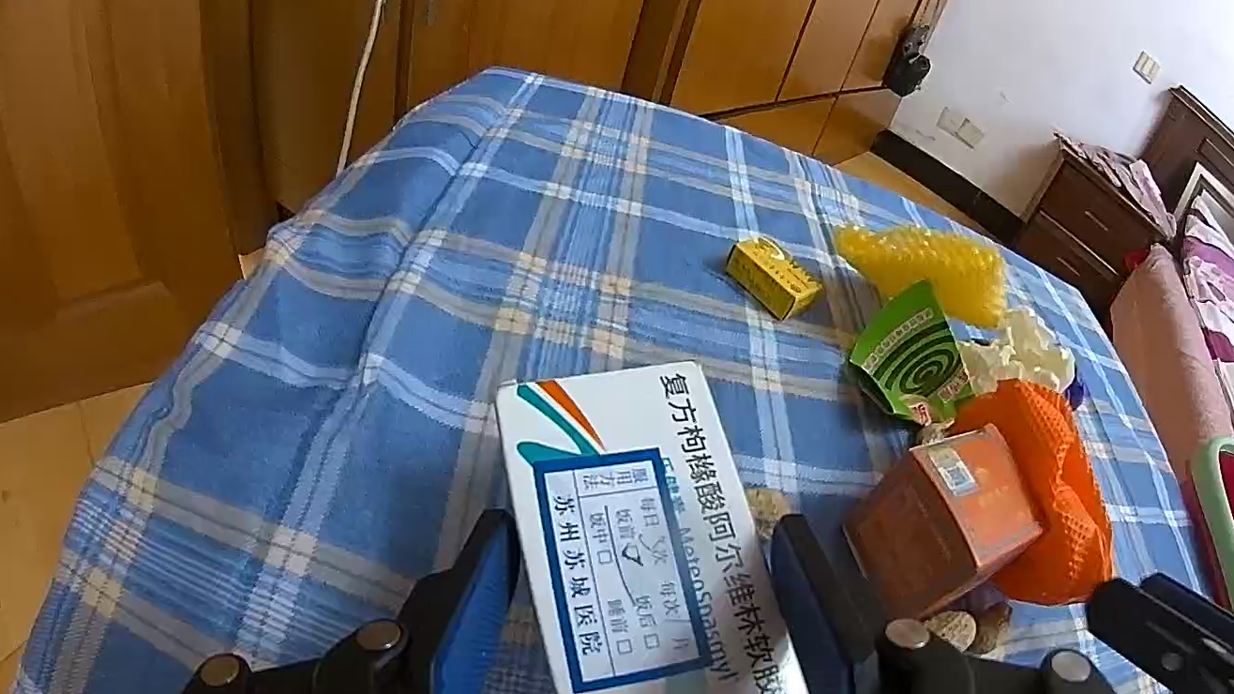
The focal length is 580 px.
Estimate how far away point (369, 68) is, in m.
0.63
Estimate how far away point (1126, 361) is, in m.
1.13
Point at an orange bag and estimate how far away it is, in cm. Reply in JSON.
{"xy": [1067, 561], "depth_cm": 14.5}
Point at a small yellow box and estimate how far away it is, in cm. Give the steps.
Location: (759, 264)
Edges: (736, 243), (806, 307)
Size in the image = √((806 - 736)² + (307 - 243)²) = 95 px
Real size ≈ 4.5 cm
Depth = focal length × real size / size in the image = 580 × 4.5 / 95 = 27.5 cm
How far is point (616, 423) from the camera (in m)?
0.12
